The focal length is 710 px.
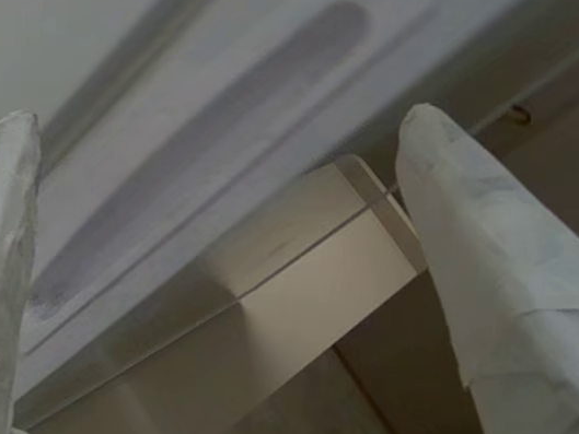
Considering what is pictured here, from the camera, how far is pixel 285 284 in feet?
2.271

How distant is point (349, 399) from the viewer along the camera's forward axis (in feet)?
7.399

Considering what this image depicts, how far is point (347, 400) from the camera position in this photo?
2.254 metres

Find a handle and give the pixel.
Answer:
(215, 137)

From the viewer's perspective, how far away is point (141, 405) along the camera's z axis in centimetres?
46.2

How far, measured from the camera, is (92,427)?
0.422 meters

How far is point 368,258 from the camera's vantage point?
86.0 centimetres

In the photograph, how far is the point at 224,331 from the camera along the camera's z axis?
22.67 inches
